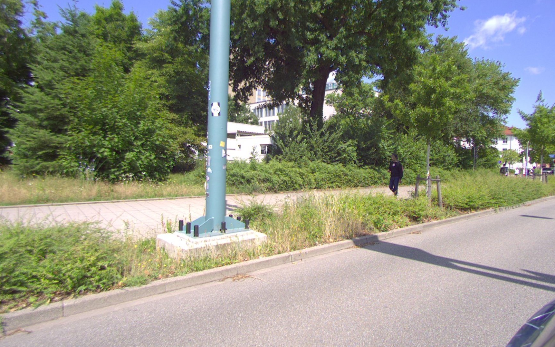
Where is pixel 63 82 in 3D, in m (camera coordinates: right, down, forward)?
(-7.52, -3.09, 11.21)

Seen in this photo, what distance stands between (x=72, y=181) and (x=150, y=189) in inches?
90.7

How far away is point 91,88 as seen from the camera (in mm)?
11765

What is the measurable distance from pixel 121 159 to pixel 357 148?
12082mm

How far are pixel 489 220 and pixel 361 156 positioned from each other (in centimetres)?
883

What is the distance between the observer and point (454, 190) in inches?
422

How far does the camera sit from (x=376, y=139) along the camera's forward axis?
20.4 metres

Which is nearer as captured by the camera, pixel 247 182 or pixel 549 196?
pixel 247 182

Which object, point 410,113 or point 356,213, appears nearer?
point 356,213

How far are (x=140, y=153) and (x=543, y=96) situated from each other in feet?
73.0

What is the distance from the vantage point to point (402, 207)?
8.49 meters

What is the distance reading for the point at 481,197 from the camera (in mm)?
10710

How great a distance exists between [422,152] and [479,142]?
13.0 meters

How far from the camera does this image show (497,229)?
25.5 ft

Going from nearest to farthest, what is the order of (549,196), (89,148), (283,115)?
(89,148)
(549,196)
(283,115)

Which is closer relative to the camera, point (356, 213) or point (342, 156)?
point (356, 213)

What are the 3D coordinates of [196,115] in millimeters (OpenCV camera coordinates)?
(-5690, -3928, 22322)

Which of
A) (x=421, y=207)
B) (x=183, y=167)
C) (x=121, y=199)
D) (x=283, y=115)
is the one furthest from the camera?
(x=283, y=115)

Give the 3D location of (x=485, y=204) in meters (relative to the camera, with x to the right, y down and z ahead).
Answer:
(7.23, 1.03, 11.10)

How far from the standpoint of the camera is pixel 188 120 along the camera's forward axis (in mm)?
20317

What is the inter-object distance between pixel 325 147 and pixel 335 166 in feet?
3.98

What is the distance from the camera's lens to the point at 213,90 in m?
5.14

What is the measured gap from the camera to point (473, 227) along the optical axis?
805 centimetres
